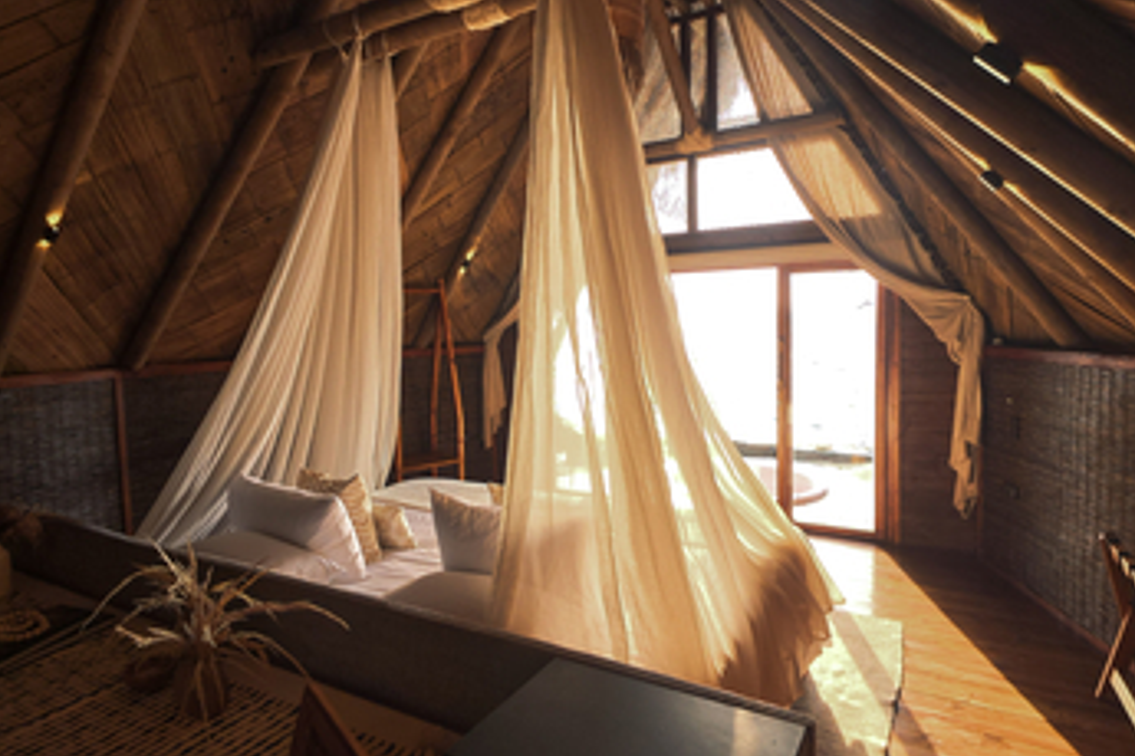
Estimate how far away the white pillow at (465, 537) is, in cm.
247.9
